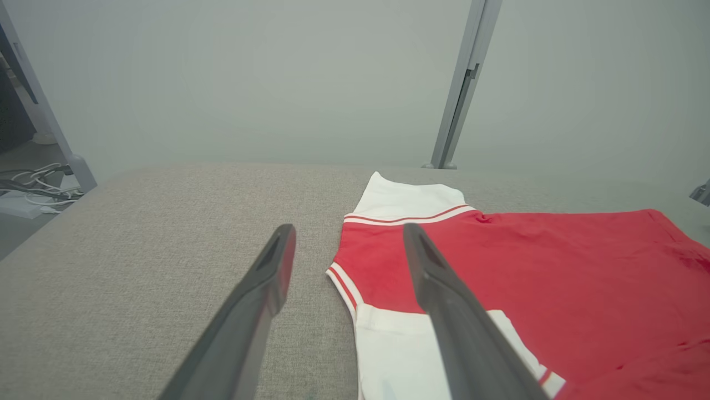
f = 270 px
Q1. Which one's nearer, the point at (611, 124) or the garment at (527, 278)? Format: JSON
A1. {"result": "garment at (527, 278)"}

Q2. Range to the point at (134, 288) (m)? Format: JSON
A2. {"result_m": 0.226}

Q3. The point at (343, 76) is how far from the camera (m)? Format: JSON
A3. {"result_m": 0.640}

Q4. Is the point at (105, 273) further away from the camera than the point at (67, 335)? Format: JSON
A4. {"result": true}

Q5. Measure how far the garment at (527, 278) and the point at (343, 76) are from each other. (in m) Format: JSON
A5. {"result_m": 0.575}

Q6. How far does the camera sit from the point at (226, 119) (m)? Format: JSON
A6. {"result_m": 0.670}

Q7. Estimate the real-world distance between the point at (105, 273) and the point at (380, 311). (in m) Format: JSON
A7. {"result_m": 0.253}

